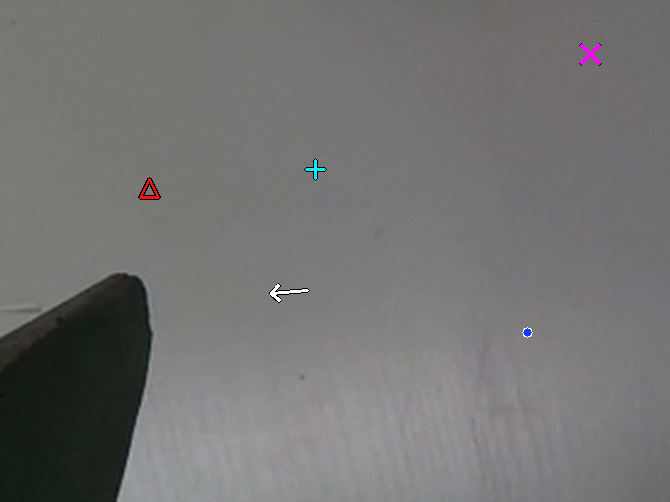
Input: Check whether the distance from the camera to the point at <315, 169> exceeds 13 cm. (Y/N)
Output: Y
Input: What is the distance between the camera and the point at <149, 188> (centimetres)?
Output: I'd say 27.5 cm.
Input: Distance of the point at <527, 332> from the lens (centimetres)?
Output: I'd estimate 27.3 cm.
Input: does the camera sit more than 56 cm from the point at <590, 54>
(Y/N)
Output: N
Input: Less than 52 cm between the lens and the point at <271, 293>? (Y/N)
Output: Y
